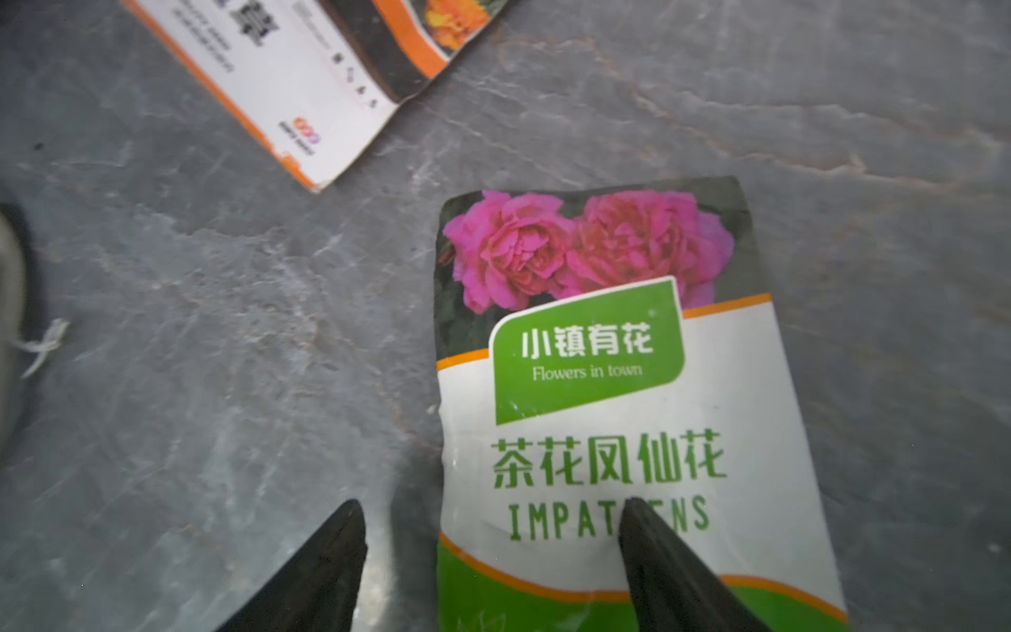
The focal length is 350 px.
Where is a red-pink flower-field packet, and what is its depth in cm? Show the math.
Position in the image: (616, 387)
Edge pixels: (440, 408), (796, 403)
Apparent size = √((796 - 440)² + (408 - 403)²) = 356 px
Real size ≈ 10.3 cm
Distance from the camera = focal length × real size / apparent size = 350 × 10.3 / 356 = 10.1 cm
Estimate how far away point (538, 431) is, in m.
0.101
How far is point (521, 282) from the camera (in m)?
0.112
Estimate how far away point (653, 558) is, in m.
0.077
